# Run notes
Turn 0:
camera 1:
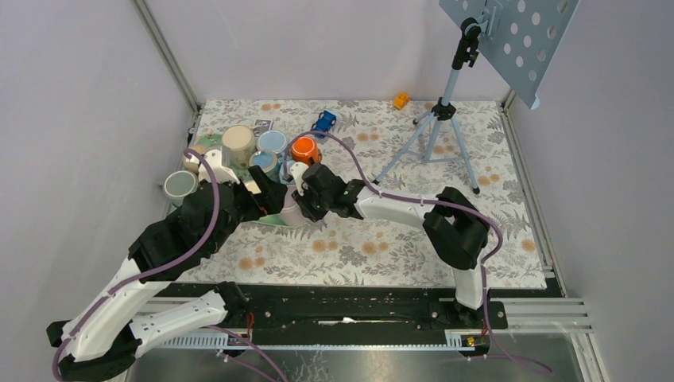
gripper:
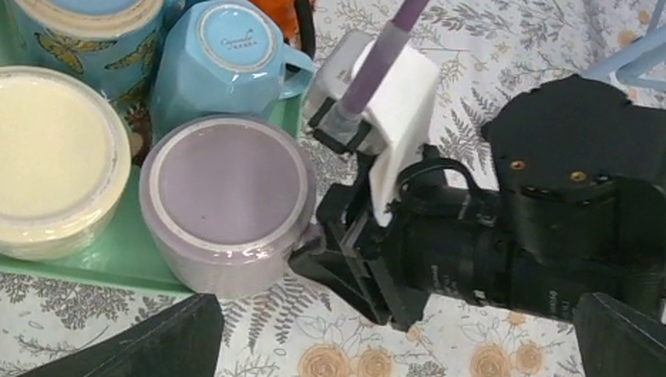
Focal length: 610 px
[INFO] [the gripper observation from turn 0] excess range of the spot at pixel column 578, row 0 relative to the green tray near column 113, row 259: 10.0 inches
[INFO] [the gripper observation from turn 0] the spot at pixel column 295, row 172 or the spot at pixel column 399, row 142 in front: the spot at pixel column 399, row 142
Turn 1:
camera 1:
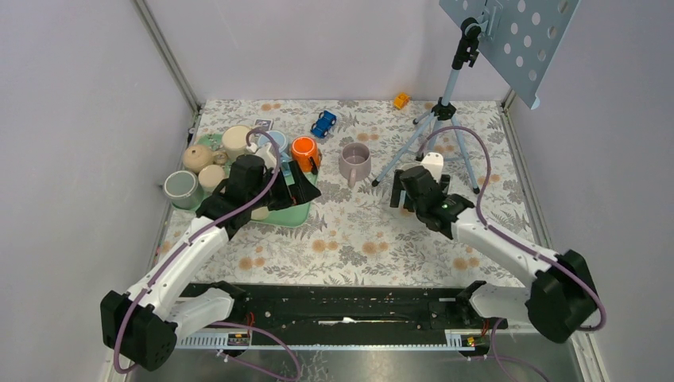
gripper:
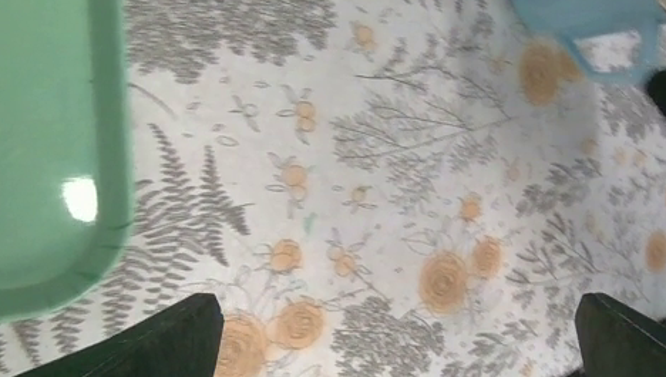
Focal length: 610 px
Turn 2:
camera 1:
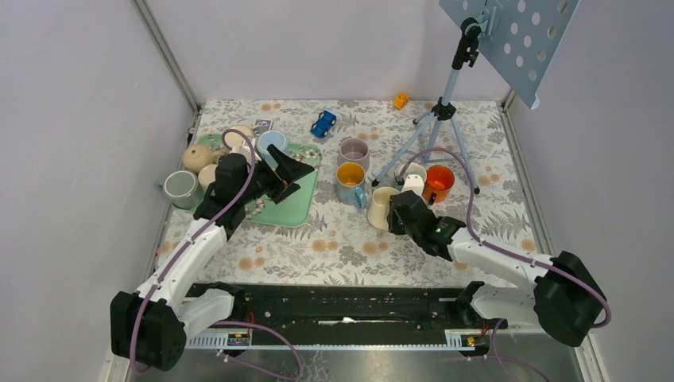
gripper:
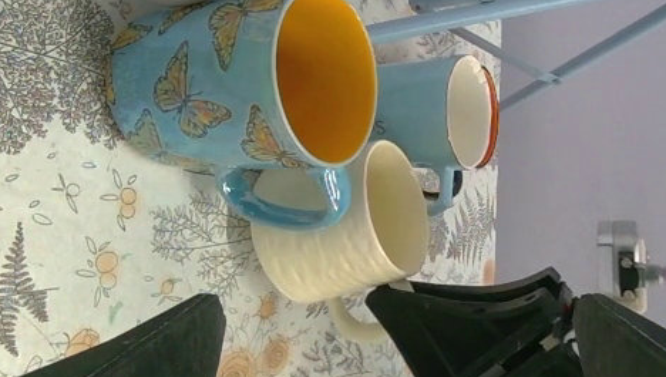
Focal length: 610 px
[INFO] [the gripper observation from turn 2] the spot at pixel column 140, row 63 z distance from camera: 12.1 inches
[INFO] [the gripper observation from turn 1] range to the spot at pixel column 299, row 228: 13.4 inches
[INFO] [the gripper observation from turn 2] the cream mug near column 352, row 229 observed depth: 14.3 inches
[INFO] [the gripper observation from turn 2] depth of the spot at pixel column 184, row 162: 13.3 inches
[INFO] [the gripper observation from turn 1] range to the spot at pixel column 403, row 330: 14.9 inches
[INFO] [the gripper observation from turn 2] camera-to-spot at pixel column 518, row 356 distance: 13.6 inches
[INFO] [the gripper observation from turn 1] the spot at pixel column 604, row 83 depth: 19.0 inches
